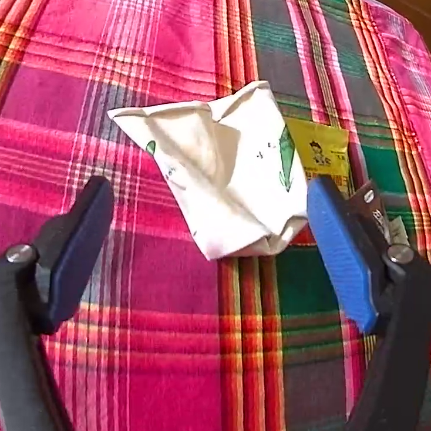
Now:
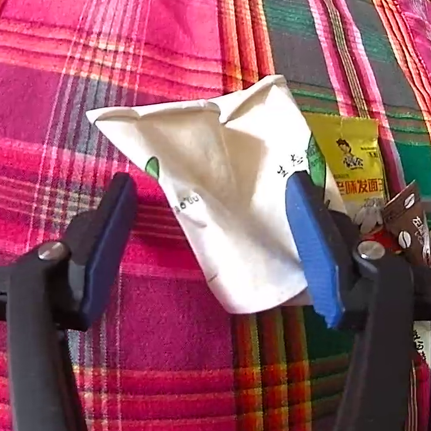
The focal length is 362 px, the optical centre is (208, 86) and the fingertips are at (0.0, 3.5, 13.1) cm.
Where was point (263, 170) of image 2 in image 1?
[239, 154]
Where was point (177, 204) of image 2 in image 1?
[169, 178]
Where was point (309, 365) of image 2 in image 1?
[281, 319]
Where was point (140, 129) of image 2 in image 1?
[147, 123]
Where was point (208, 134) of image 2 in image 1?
[200, 127]
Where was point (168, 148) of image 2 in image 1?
[168, 137]
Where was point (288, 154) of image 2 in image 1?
[266, 143]
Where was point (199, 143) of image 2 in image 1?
[193, 134]
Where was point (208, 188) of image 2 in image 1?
[198, 168]
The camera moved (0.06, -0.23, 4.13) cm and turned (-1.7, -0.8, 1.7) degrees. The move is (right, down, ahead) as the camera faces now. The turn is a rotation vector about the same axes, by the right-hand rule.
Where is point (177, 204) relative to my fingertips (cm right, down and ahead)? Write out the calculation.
Same point in image 1: (169, 178)
Lens distortion: small
Corrected for the turn = (169, 178) rotated by (1.7, 0.8, -1.7) degrees = (177, 168)
Shift in y = 168 - 204 = -36 px
Pixels from centre = 168 - 86 = 82 px
Depth = (focal length * move down - pixels from centre * move ahead) / shift = (362 * (-0.23) - 82 * 4.13) / (-36) = (-83.26 - 338.66) / (-36) = -421.92 / (-36) = 11.7 cm
Right of the camera = (x - centre x) * depth / focal length = (177 - 208) * 11.7 / 362 = -1.0 cm
Down from the camera = (y - centre y) * depth / focal length = (204 - 86) * 11.7 / 362 = 3.8 cm
Offset = (right, down, depth) - fingertips = (-1.0, 3.8, 11.7) - (0.0, 3.5, 13.1) = (-1.0, 0.3, -1.4) cm
Between the fingers? yes
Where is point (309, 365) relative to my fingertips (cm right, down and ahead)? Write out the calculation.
Same point in image 1: (281, 319)
Lens distortion: too large to triangulate
Depth: about 10.2 cm
Right of the camera: about 3.8 cm
Down from the camera: about 10.5 cm
Offset = (right, down, depth) - fingertips = (3.8, 10.5, 10.2) - (0.0, 3.5, 13.1) = (3.8, 7.0, -2.9) cm
Between the fingers? no
